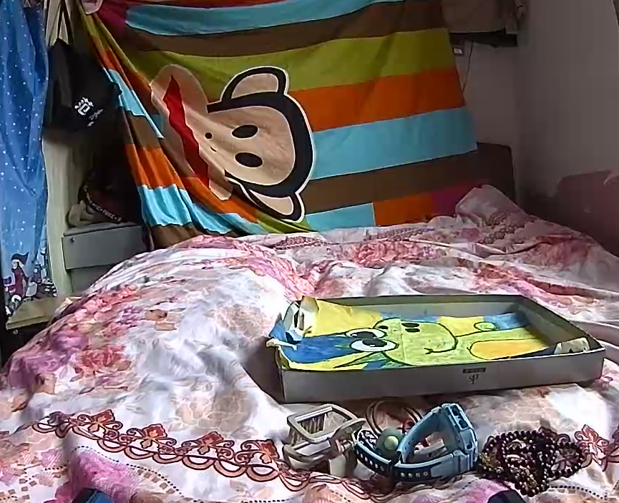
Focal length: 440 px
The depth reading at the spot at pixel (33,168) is 114.2 centimeters.
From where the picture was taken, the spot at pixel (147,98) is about 158.8 centimeters away.
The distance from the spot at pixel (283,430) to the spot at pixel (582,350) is 30.9 centimeters.
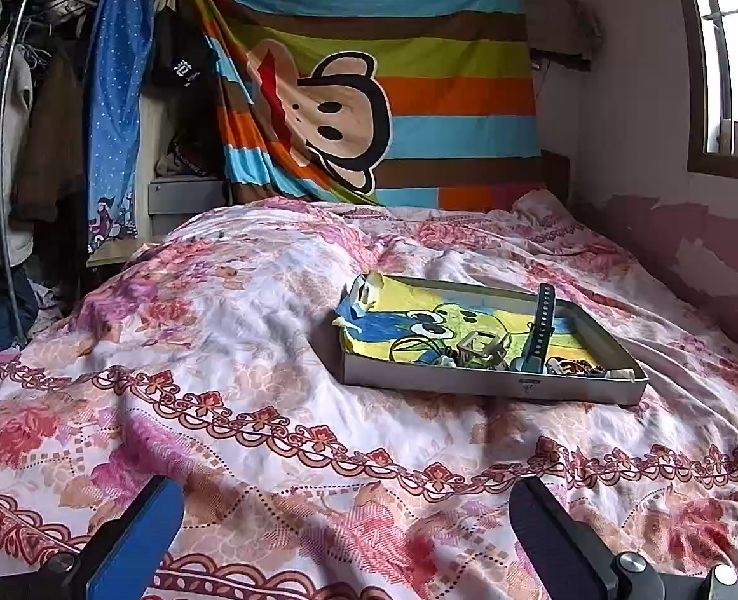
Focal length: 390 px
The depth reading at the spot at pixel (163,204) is 139.0 centimeters.
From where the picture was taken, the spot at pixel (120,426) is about 24.0 centimeters away.
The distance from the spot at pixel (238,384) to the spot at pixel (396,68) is 169.0 centimeters.
